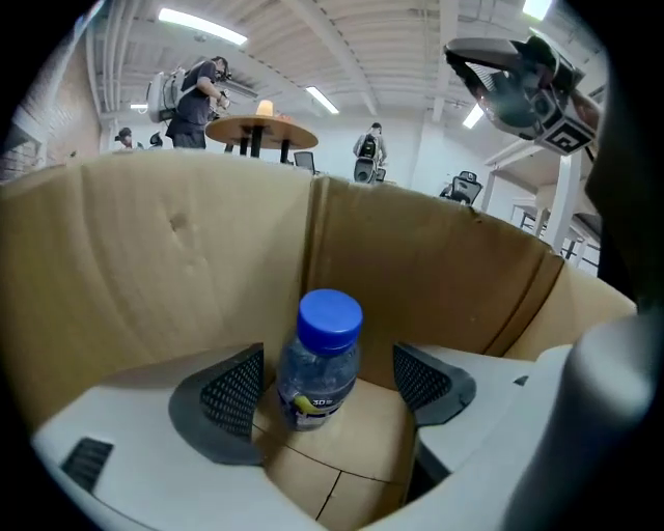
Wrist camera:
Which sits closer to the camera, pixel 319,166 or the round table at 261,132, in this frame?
round table at 261,132

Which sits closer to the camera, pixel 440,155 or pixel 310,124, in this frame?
pixel 440,155

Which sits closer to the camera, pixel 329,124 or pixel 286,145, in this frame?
pixel 286,145

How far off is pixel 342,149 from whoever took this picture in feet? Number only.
12.4

